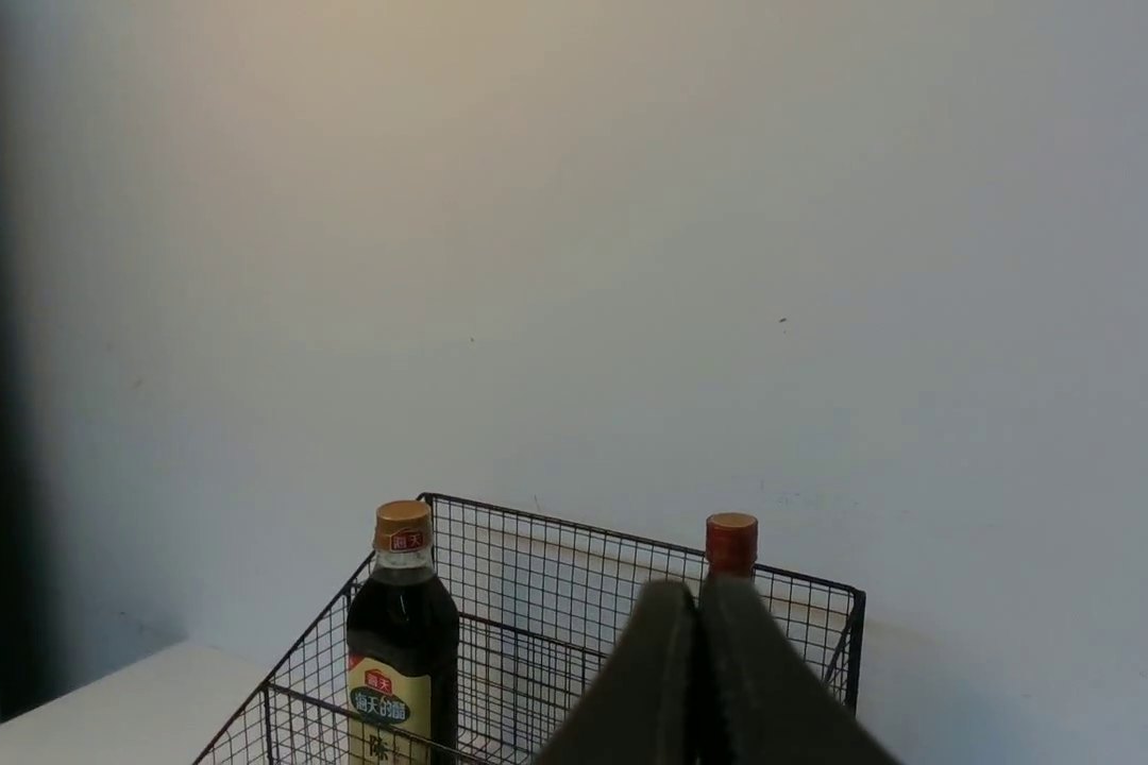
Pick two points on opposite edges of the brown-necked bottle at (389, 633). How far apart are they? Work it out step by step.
Real span ≈ 6.9 cm
Endpoints: (345, 633), (458, 633)
Span in pixels = 458 − 345 = 113 px
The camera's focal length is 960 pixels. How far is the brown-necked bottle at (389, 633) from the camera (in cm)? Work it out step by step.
Distance = focal length × real span ÷ span in pixels = 960 × 6.9 ÷ 113 = 58.6 cm
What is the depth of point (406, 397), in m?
0.802
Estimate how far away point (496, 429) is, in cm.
76.5
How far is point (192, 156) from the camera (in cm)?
84.9
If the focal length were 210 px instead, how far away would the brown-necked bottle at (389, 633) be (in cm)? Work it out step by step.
Distance = focal length × real span ÷ span in pixels = 210 × 6.9 ÷ 113 = 12.8 cm
